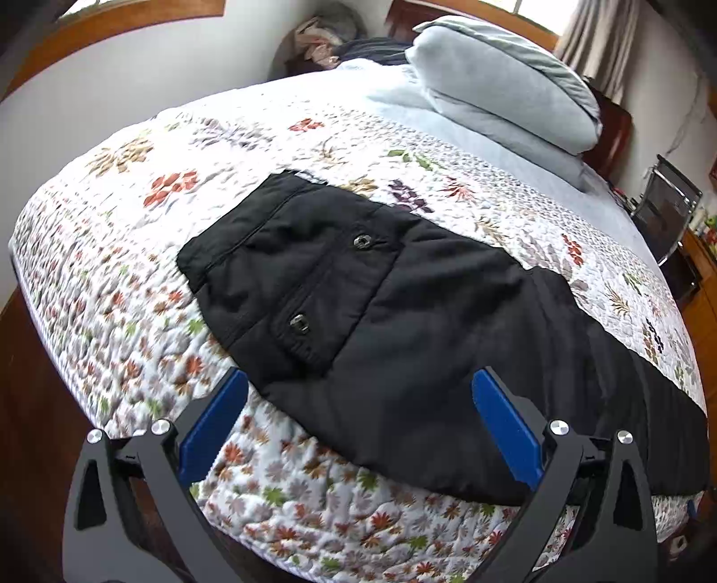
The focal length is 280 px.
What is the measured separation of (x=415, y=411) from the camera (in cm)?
14.4

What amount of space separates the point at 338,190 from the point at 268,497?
23.1cm

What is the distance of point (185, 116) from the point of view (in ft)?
1.221

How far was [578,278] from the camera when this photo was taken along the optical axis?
0.365 m

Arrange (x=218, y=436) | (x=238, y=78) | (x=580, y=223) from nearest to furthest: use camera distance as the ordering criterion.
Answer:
(x=218, y=436) < (x=580, y=223) < (x=238, y=78)

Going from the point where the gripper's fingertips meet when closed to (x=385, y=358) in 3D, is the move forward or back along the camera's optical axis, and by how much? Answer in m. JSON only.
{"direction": "forward", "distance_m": 0.029}

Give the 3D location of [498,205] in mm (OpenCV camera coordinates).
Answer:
(262, -170, 451)

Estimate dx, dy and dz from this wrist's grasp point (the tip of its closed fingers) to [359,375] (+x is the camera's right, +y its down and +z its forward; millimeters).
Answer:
(1, 10, 21)

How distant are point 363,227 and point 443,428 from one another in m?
0.150

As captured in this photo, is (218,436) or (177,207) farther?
(177,207)

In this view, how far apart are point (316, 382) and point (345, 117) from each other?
604mm

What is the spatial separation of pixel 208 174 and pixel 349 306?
10.17 inches

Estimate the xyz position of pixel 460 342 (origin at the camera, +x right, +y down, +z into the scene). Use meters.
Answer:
(0.068, 0.031, 0.175)

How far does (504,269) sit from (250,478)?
0.822ft

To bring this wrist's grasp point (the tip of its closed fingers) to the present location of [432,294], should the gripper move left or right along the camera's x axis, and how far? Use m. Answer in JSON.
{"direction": "right", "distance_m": 0.052}

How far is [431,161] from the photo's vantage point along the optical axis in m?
0.483

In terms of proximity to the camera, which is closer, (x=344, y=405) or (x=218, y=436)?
(x=218, y=436)

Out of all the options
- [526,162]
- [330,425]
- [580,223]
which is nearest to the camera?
[330,425]

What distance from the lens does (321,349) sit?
0.495 ft

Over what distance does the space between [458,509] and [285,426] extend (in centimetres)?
13.0

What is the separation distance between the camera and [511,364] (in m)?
0.172

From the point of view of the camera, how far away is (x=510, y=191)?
1.709ft

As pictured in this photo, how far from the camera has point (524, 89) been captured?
1.854 feet

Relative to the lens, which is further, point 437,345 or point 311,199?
point 311,199

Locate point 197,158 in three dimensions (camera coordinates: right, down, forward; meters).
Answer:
(-0.218, -0.186, 0.295)

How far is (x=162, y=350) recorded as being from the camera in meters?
0.152

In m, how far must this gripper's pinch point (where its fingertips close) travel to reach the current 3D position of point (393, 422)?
0.040
